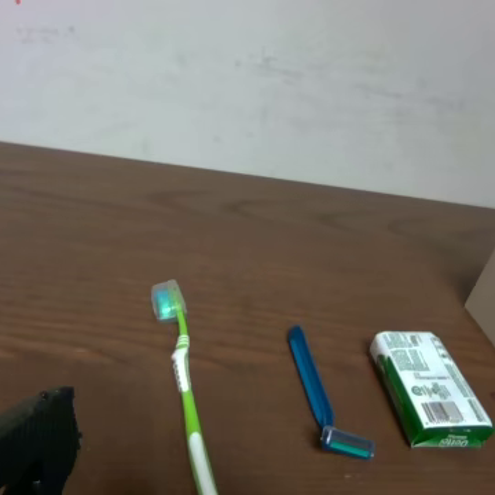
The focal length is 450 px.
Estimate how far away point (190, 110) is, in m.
0.556
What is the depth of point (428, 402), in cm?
29.3
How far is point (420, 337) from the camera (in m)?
0.345
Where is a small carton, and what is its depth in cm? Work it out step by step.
Position in the image: (444, 418)
Edges: (390, 331), (458, 445)
Size in pixels = √((458 - 390)² + (445 - 331)²) = 133 px
True size ≈ 9.0 cm
Distance = focal length × true size / size in pixels = 450 × 9.0 / 133 = 30.5 cm
